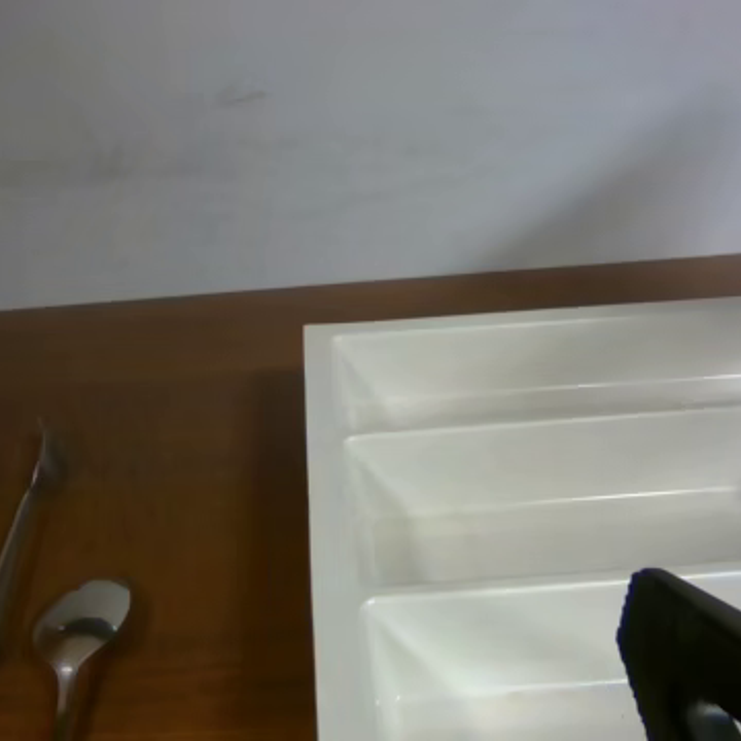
Input: Where does the spoon at pixel (83, 620) sit relative to the end effector, in its frame, along all three axes? Measure in mm.
Output: 104 mm left; 164 mm down; 153 mm forward
